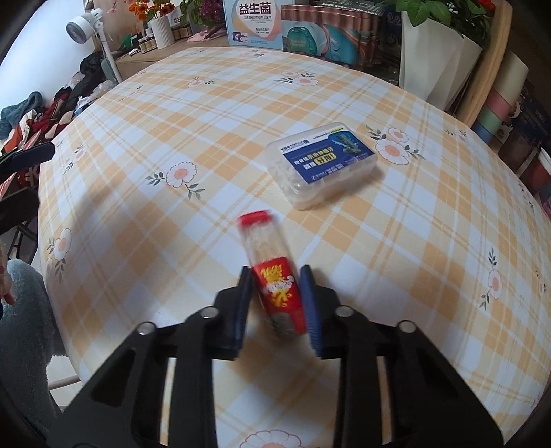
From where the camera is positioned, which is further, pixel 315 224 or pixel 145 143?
pixel 145 143

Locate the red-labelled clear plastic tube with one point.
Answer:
(271, 265)

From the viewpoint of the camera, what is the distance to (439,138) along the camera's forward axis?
208 mm

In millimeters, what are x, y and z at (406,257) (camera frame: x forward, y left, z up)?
(133, -95, -27)

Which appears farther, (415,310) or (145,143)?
(145,143)

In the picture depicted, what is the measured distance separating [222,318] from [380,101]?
31.7 cm

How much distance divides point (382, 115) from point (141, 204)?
28.9 cm

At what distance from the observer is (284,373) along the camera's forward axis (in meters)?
0.100

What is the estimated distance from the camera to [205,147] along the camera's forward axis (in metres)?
0.191

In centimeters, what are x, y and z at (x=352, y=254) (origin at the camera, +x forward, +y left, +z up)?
(13.6, -5.2, -2.3)

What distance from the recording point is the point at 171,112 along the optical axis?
9.31 inches

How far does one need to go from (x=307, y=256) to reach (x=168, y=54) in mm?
993

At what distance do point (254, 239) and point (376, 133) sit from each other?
6.96 inches

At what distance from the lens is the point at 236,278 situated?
0.130 m

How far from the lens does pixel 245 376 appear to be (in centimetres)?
9.9

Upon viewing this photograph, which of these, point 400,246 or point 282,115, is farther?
point 282,115

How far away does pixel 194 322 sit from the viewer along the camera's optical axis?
71 mm

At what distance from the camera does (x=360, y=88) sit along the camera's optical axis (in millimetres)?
262
